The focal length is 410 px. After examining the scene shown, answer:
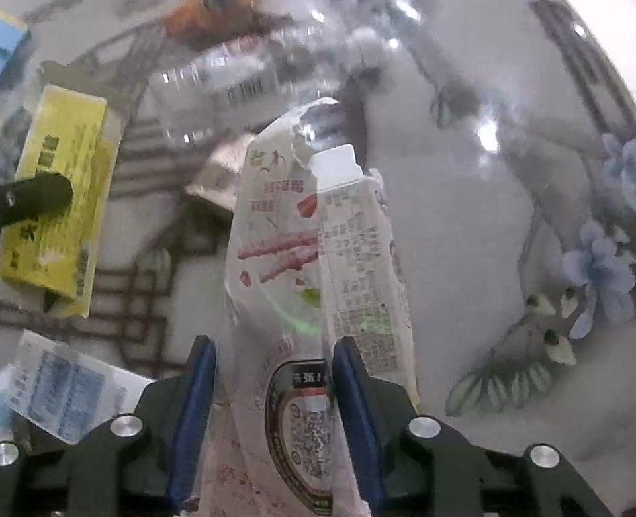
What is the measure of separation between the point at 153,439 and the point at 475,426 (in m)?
0.169

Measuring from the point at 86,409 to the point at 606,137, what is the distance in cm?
38.1

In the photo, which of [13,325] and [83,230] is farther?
[13,325]

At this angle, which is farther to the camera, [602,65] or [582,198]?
[602,65]

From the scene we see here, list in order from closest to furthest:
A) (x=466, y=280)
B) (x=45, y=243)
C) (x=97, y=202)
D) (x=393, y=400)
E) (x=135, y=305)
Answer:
(x=393, y=400) → (x=45, y=243) → (x=97, y=202) → (x=466, y=280) → (x=135, y=305)

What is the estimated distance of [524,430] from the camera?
18.2 cm

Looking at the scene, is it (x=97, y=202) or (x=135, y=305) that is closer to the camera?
(x=97, y=202)

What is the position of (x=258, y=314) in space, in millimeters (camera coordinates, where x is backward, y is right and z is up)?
(-108, -16, -15)

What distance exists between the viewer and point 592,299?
0.202 m

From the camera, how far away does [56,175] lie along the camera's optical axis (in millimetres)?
168

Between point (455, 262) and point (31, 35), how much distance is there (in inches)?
28.58

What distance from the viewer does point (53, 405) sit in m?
0.186

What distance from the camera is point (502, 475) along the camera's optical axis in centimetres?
6.9

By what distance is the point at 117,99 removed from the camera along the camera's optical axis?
8.66 inches

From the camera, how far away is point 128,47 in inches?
15.33

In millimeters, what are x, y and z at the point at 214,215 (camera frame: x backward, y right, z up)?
(-267, -68, 29)

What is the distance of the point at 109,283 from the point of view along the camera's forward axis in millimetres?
259

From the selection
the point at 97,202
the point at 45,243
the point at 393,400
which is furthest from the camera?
the point at 97,202

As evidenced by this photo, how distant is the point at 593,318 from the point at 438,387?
0.333 ft

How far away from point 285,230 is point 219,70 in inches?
7.38

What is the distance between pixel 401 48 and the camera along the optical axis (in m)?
0.308

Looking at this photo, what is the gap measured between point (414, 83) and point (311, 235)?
0.752ft

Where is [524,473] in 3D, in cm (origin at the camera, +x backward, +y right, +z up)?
(-6.6, 4.2, -4.2)
